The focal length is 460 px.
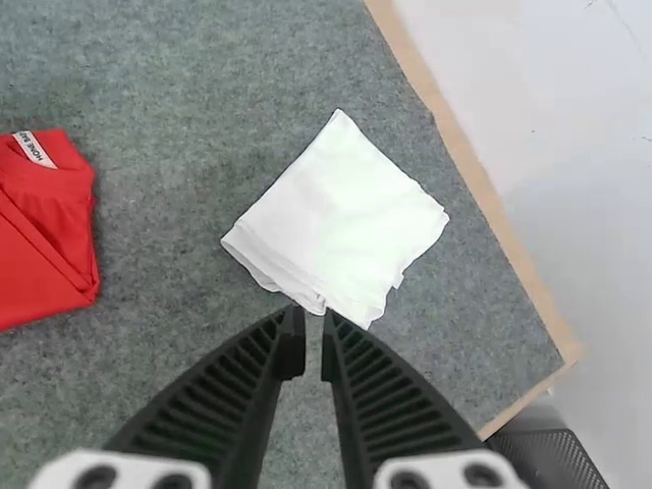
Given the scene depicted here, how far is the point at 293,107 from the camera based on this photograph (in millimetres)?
438

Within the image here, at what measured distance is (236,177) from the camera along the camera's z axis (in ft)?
1.26

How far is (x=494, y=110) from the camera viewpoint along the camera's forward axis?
19.76 inches

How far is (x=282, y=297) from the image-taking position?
0.37m

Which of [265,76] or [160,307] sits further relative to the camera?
[265,76]

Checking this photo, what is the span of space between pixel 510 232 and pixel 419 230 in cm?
13.8

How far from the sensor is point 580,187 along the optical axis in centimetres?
46.4

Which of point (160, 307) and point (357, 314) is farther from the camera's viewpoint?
point (357, 314)

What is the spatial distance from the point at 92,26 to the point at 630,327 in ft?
2.00

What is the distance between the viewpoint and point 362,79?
48.8 centimetres

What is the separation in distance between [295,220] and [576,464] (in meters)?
0.81

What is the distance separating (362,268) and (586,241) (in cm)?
26.0

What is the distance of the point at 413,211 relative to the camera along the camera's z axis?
17.01 inches

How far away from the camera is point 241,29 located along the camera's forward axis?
1.467ft

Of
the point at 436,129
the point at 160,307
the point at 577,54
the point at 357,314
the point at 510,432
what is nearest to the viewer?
the point at 160,307

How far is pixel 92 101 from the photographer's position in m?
0.36

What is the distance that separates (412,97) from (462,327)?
0.26m

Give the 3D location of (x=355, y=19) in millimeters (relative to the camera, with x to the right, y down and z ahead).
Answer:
(21, -252, 517)

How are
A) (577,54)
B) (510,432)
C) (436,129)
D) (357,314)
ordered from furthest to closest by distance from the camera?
(510,432) → (436,129) → (577,54) → (357,314)

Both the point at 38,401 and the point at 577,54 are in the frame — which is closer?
the point at 38,401

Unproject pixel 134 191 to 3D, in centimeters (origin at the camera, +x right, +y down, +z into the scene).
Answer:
(-15.2, -4.1, 34.8)

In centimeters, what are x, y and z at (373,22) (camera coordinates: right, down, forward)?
(4.3, -25.5, 52.9)

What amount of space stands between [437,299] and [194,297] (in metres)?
0.22
